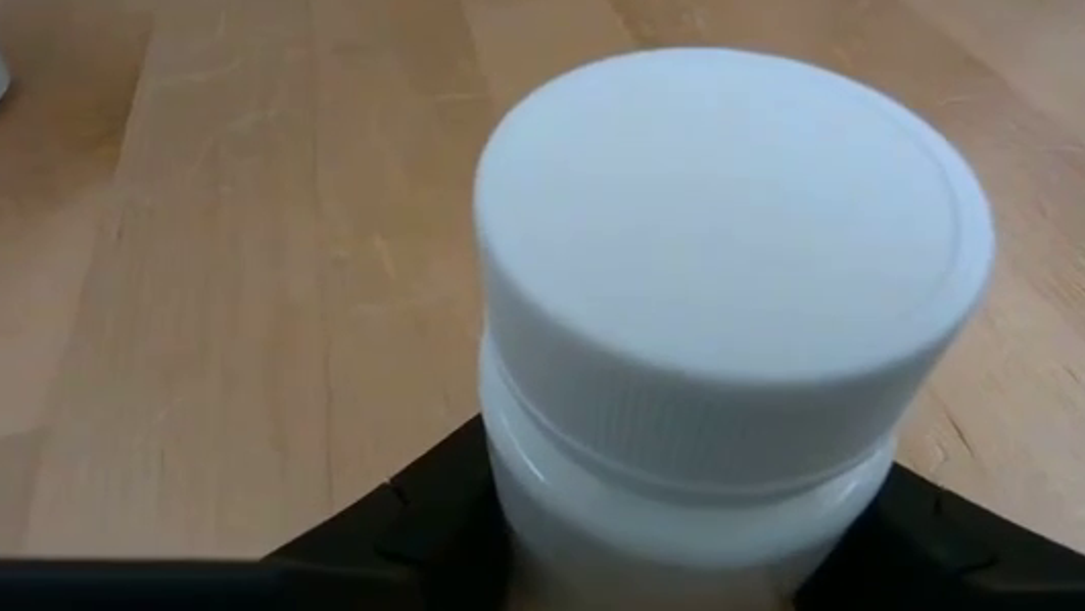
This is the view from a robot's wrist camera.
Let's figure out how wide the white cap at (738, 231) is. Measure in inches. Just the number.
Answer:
1.5
